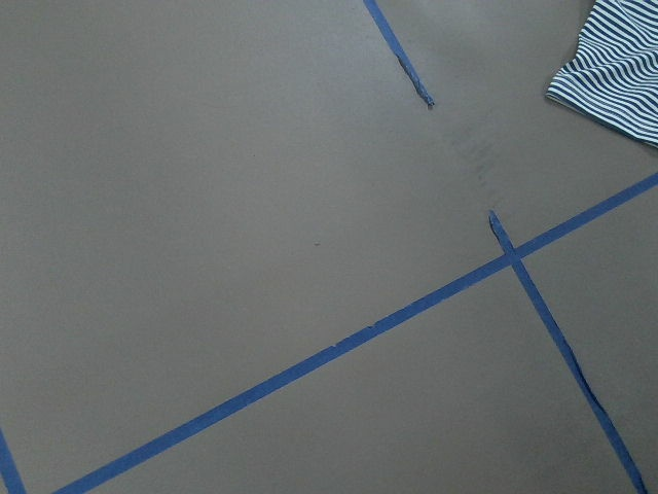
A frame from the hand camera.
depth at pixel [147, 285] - 35.6 cm
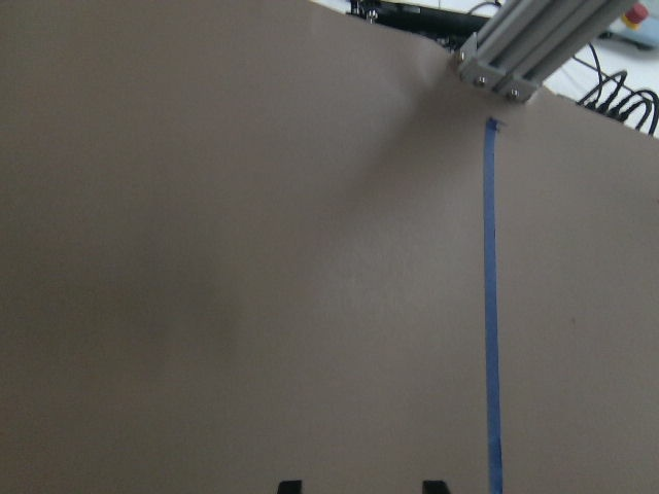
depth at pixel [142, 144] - 28.4 cm
